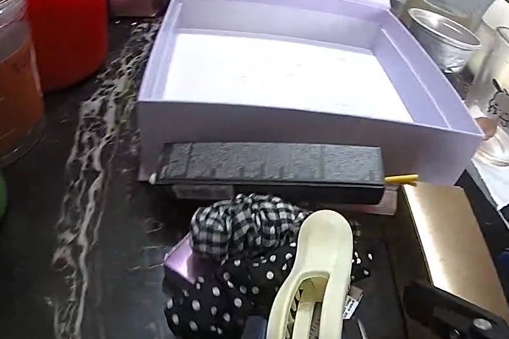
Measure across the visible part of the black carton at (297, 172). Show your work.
Actual size ≈ 11.6 cm
Edge pixels: (159, 165), (384, 177)
Size in the image = √((384 - 159)² + (177 - 165)²) = 225 px
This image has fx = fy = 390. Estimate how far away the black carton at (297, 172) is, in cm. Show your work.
Depth = focal length · actual size / size in the image = 390 · 11.6 / 225 = 20.1 cm
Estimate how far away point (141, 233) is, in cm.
20.2
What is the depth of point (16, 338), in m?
0.148
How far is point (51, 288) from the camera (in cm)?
16.9
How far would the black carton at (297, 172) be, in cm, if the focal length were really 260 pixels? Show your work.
Depth = focal length · actual size / size in the image = 260 · 11.6 / 225 = 13.4 cm
